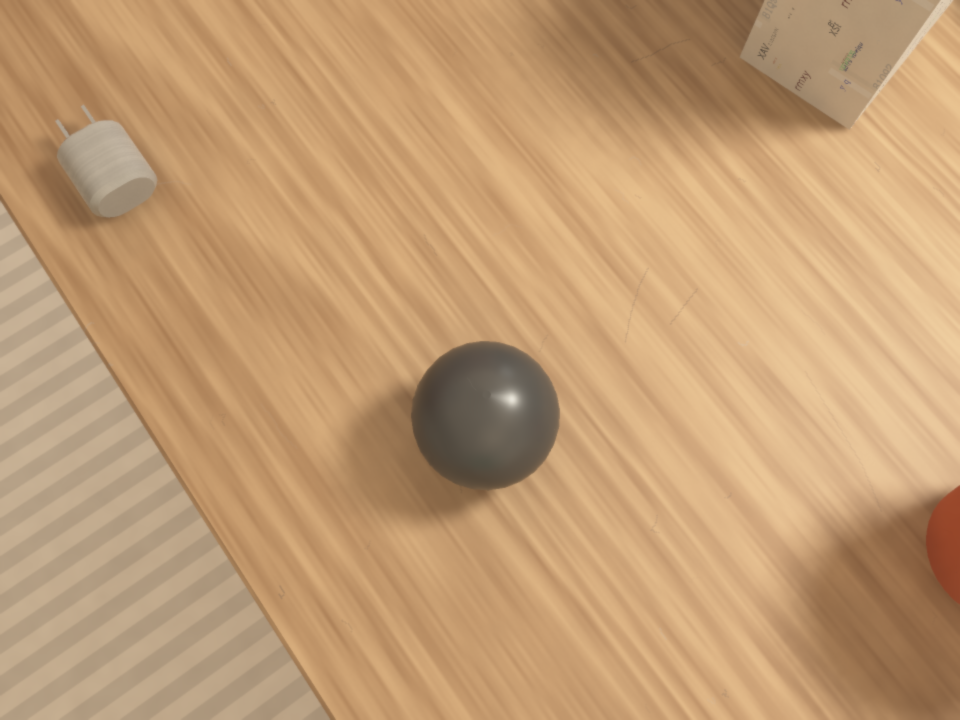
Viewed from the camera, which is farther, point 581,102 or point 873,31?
point 581,102

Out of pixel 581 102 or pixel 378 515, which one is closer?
pixel 378 515

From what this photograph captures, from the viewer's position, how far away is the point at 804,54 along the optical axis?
0.412m

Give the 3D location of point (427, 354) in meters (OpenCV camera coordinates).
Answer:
(-0.022, -0.002, 0.394)

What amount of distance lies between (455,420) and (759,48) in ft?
0.771

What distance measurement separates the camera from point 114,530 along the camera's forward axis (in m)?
1.241

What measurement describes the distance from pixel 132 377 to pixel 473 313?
0.145m

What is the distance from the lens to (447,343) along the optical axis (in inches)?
15.56

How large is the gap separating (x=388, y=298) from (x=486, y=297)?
42 millimetres

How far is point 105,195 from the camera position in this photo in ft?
1.287

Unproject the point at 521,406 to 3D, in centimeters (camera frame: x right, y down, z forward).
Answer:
(1.5, 1.7, 33.1)

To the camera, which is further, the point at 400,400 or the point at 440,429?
the point at 400,400

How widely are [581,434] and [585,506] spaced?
30 mm

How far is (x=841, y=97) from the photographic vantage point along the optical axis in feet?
1.367

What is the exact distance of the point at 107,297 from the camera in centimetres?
40.0

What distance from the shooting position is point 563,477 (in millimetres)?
378

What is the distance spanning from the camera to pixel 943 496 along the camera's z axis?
0.377m
